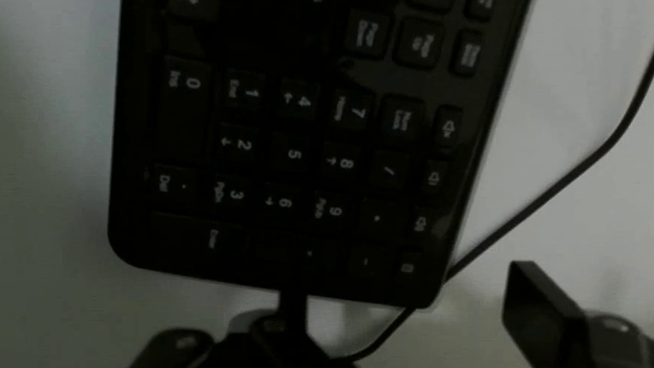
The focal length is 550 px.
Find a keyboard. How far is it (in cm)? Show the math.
Position in the image: (312, 75)
Endpoints: (115, 115), (487, 137)
Size in pixels = √((487 − 115)² + (137 − 115)²) = 373 px
Actual size ≈ 13.6 cm
Distance from the camera = focal length × actual size / size in pixels = 550 × 13.6 / 373 = 20.1 cm
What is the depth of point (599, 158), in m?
0.239
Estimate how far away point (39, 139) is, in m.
0.203
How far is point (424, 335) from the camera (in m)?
0.265
